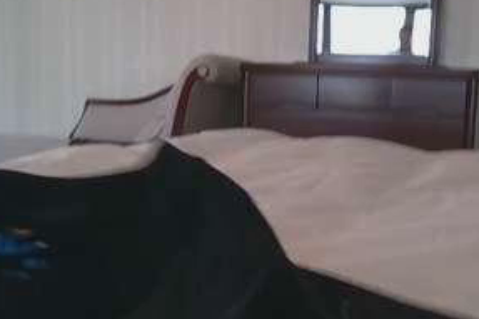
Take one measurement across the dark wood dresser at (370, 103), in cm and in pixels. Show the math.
Actual size ≈ 113.6 cm
Opposite edges: (244, 96), (474, 110)
Apparent size = √((474 - 244)² + (110 - 96)²) = 230 px
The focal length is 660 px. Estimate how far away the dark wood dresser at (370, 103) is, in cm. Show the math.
Distance = focal length × actual size / apparent size = 660 × 113.6 / 230 = 326.0 cm
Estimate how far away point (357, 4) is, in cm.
355.5
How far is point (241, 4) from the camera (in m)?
3.740
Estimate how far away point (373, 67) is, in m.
3.129
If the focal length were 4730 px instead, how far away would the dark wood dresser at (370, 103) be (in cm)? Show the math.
Distance = focal length × actual size / apparent size = 4730 × 113.6 / 230 = 2336.2 cm
